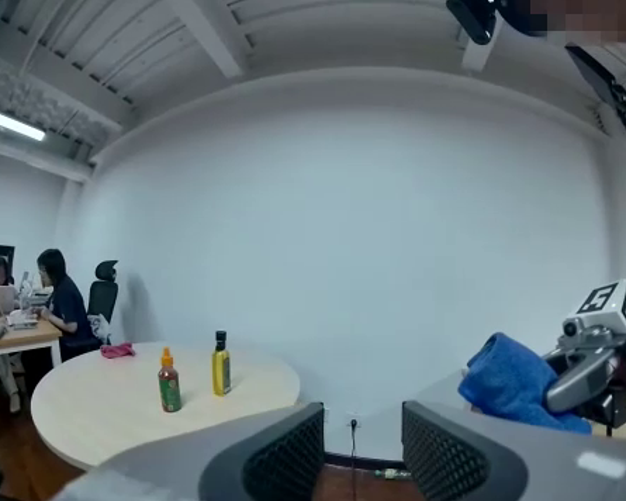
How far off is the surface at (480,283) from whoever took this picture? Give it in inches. Around 34.9 inches.
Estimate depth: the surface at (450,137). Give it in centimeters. Around 108.2 centimeters.
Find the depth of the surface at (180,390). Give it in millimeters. Around 559 millimeters.
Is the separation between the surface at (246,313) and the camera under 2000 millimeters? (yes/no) Yes.
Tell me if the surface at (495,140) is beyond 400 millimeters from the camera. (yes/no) Yes.
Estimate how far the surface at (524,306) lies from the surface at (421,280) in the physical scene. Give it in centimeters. Around 63.6 centimeters.
